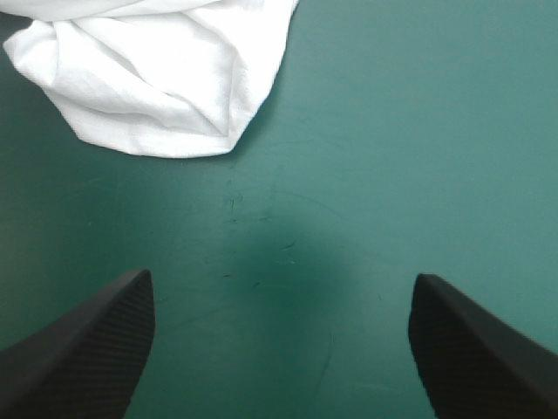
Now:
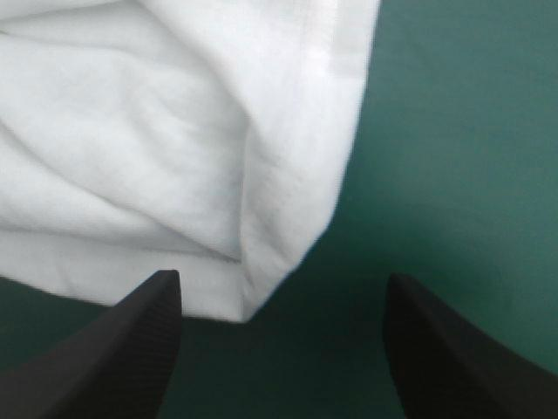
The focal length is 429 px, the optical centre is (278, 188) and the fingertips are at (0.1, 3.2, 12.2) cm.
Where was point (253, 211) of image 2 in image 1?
[236, 95]
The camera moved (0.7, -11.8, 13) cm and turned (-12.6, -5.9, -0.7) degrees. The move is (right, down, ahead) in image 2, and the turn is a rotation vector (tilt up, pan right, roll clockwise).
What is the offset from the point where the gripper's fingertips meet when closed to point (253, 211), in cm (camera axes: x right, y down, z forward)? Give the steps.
In image 1: (236, 95)
Lens distortion: small
With the camera's turn undone = (236, 95) rotated by (12.6, 5.9, 0.7) degrees = (281, -10)
Disparity in y = -10 - 211 = -221 px
Pixels from centre = -10 - 188 = -198 px
Depth = (focal length * move down - pixels from centre * move ahead) / disparity = (429 * (-11.8) - (-198) * 13) / (-221) = (-5062.2 - (-2574)) / (-221) = -2488.2 / (-221) = 11.3 cm
Right of the camera = (x - centre x) * depth / focal length = (253 - 278) * 11.3 / 429 = -0.7 cm
Down from the camera = (y - centre y) * depth / focal length = (211 - 188) * 11.3 / 429 = 0.6 cm
Offset = (right, down, depth) - fingertips = (-0.7, 0.6, 11.3) - (0.1, 3.2, 12.2) = (-0.8, -2.6, -0.9) cm
Would closing now pinch that exact spot? no
